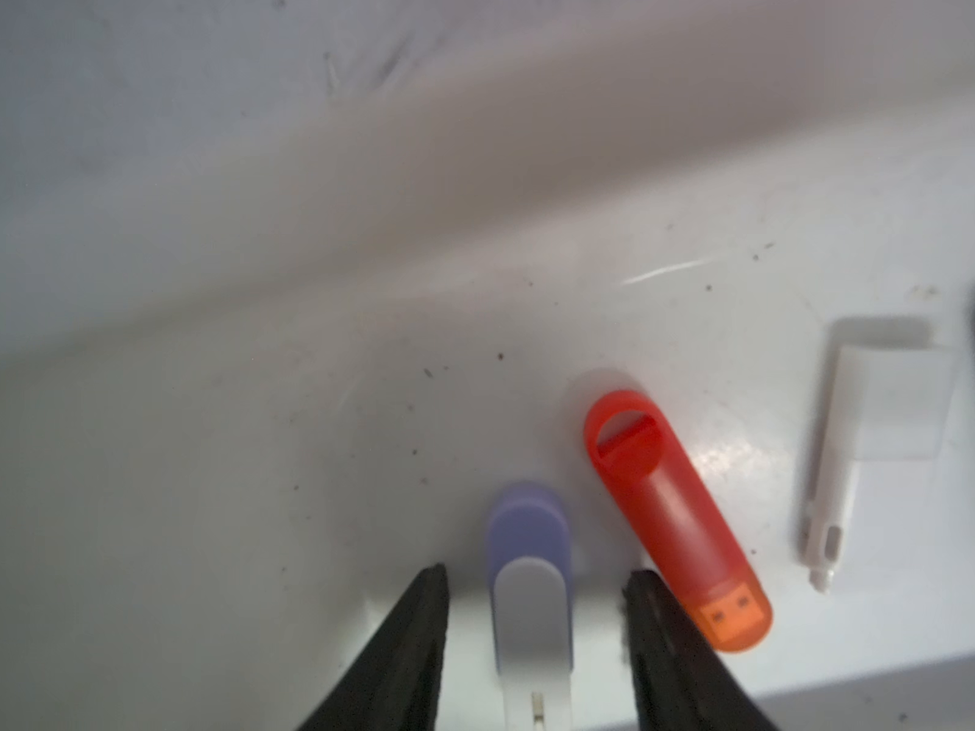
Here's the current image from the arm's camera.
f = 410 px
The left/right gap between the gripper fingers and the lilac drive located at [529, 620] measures 3 millimetres left.
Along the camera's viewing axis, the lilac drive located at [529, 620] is 81 millimetres out.
